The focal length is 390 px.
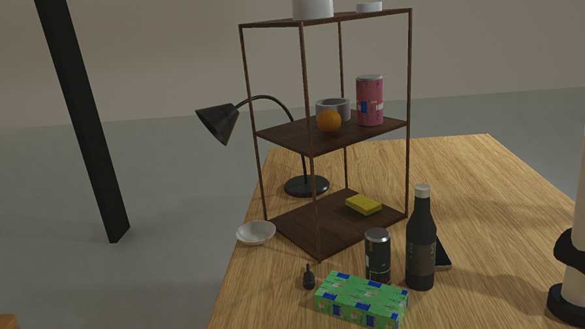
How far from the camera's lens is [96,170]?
238.4 centimetres

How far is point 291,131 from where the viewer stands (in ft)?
3.353

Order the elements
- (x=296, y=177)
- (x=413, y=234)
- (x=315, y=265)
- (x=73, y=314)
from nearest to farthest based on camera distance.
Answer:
1. (x=413, y=234)
2. (x=315, y=265)
3. (x=296, y=177)
4. (x=73, y=314)

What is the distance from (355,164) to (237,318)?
83.6 cm

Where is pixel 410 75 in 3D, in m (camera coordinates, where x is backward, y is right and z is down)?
(-0.961, 0.287, -0.217)

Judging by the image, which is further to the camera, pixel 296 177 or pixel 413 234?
pixel 296 177

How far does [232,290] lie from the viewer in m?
0.891

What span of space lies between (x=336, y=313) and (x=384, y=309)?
0.099 meters

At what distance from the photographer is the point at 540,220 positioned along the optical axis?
104.0cm

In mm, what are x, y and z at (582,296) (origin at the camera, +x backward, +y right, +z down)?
(-702, 517, 234)

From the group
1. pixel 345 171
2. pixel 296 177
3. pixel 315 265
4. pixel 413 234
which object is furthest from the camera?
pixel 296 177

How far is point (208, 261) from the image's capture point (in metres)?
2.287

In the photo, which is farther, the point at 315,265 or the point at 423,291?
the point at 315,265

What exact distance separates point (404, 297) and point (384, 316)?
0.211 feet

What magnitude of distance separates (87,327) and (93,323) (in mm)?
27

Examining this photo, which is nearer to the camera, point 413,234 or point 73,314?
point 413,234

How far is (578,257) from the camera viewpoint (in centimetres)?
67.9

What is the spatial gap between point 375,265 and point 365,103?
1.288ft

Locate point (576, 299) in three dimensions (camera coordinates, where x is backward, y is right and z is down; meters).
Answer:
(-0.710, 0.511, 0.244)

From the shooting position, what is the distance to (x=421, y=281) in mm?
824

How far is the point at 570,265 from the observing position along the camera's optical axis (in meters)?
0.699

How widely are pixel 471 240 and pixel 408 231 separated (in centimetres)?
28.5

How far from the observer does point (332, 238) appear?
1.033 m
